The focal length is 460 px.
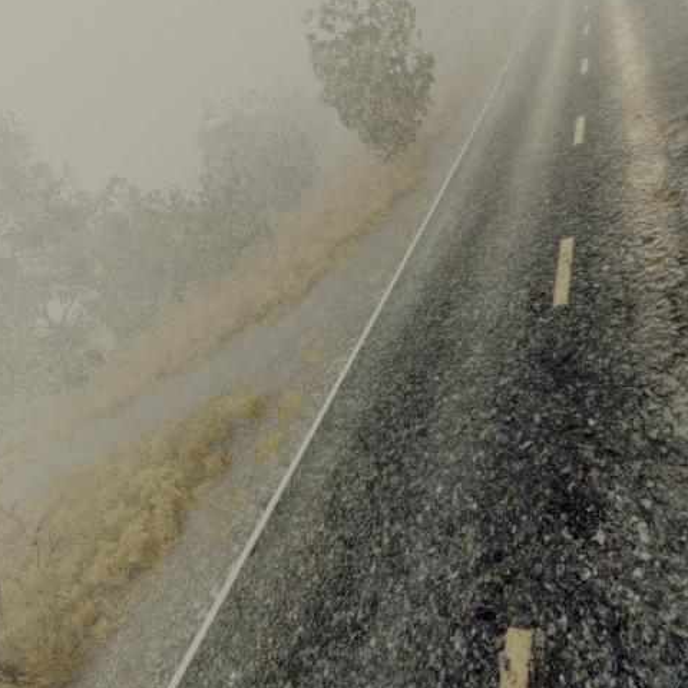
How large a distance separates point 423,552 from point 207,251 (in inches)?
709

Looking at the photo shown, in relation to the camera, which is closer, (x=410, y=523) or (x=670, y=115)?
(x=410, y=523)

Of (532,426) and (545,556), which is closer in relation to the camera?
(545,556)

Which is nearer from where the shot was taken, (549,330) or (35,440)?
(549,330)

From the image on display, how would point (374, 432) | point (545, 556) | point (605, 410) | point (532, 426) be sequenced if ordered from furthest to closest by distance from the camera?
point (374, 432) > point (532, 426) > point (605, 410) > point (545, 556)

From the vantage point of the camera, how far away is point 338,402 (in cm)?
710

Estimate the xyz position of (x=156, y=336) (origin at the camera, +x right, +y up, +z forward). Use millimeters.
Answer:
(-7778, 434, 19749)

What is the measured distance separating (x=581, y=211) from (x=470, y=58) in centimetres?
2833

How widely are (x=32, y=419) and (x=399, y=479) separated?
24044 mm

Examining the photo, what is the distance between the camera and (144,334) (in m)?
22.0

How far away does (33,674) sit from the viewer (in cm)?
619

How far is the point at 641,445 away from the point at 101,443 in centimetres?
1493

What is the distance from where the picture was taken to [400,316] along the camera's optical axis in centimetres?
784

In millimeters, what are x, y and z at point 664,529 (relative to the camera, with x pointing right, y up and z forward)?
(2158, -1233, 3085)

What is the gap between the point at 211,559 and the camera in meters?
6.54

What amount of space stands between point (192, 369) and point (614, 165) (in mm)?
12501

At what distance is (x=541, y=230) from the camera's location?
22.6 feet

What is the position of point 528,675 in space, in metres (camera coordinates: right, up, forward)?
(1.17, -2.07, 3.03)

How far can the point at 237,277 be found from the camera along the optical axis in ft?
63.3

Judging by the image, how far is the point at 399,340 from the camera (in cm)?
724

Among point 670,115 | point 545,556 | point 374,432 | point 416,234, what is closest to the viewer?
point 545,556

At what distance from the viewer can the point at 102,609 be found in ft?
24.1

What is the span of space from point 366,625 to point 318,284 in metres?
9.86
